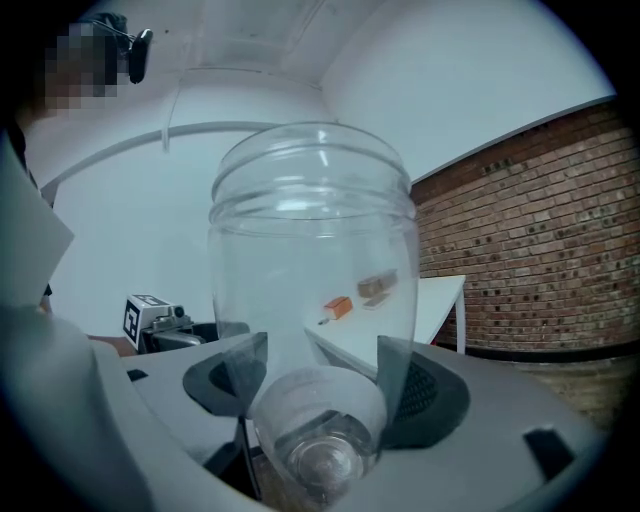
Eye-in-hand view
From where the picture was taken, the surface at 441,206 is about 837 mm away.
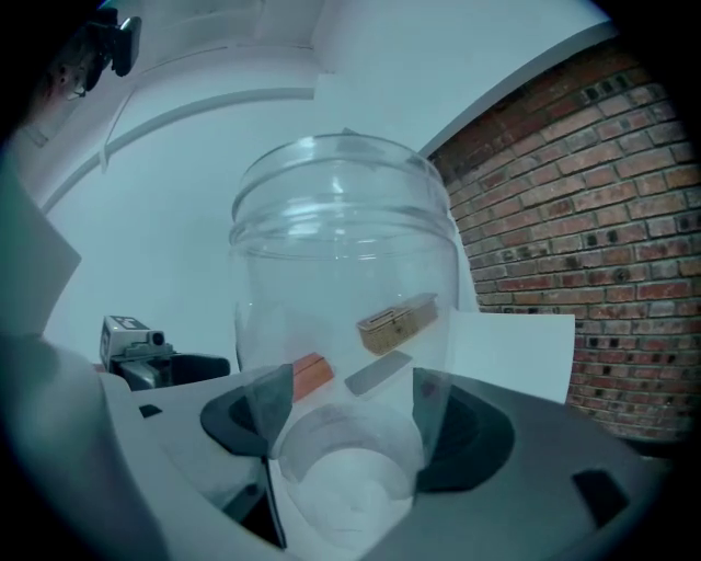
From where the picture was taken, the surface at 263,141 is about 548 mm away.
